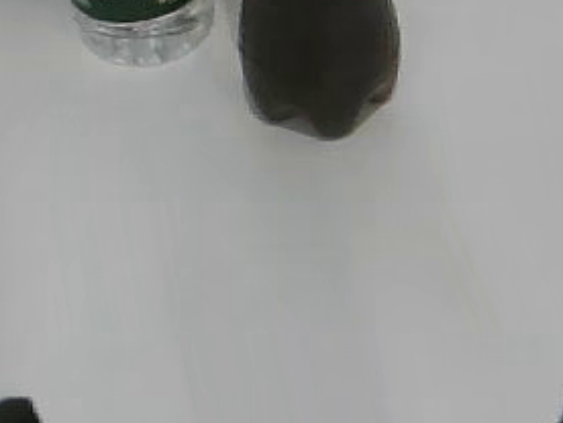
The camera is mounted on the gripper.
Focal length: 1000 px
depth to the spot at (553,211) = 0.330 m
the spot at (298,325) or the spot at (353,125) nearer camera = The spot at (298,325)
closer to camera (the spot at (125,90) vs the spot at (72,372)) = The spot at (72,372)
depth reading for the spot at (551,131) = 0.352 m
